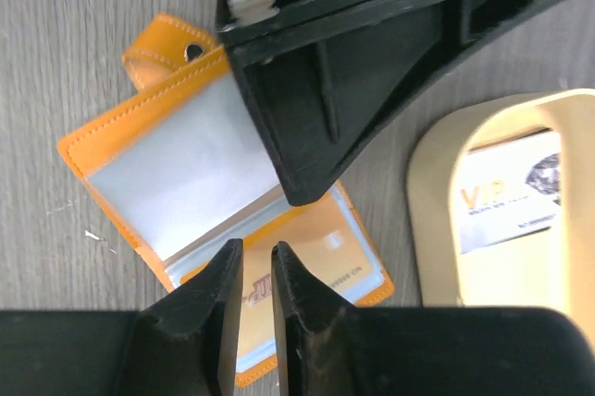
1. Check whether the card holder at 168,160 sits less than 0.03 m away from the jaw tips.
no
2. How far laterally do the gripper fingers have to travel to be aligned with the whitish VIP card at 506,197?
right: 0.136 m
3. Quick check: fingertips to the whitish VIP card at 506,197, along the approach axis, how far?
approx. 0.054 m
